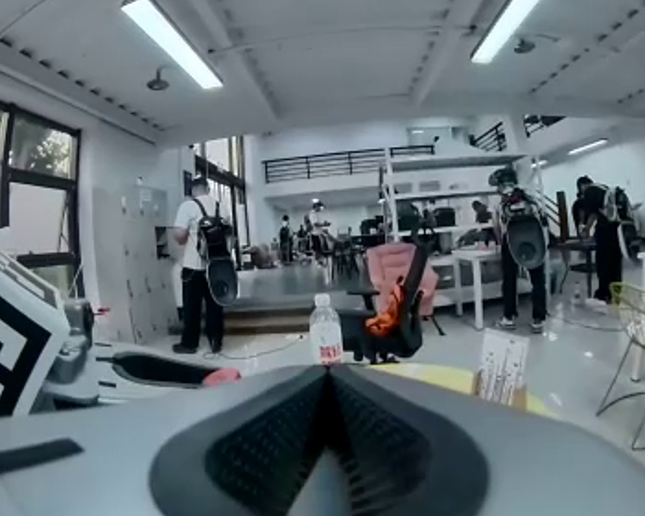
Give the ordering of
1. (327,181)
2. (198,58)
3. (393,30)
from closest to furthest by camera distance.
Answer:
(198,58) < (393,30) < (327,181)

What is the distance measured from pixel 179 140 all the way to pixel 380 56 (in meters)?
3.06

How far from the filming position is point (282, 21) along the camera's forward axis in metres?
1.87

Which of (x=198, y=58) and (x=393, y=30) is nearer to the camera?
(x=198, y=58)

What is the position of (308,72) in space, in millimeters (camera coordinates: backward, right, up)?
(-2735, -174, 2074)

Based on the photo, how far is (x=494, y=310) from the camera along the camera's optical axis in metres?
2.88

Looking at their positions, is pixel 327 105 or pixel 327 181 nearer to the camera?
pixel 327 105

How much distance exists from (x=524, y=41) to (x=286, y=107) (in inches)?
116.25

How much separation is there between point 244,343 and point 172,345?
0.86 meters

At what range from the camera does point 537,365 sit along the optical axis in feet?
5.46

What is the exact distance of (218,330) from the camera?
2.76 meters

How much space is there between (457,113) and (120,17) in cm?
397.5

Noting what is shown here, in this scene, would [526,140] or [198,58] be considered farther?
[526,140]

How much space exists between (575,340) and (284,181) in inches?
175.98

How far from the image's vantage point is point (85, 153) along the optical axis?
2577 mm

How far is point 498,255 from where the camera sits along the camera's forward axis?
2.58m

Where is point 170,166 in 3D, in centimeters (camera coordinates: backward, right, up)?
(-406.5, -247.6, 143.4)

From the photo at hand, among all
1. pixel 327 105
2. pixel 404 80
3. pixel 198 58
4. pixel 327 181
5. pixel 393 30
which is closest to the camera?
pixel 198 58

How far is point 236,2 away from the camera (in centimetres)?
159.5

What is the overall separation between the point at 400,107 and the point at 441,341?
3.02m

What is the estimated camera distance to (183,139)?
370.8 cm

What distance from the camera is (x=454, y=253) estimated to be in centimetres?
289.1

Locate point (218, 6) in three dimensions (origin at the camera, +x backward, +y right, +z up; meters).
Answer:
(-1.549, -0.812, 1.859)
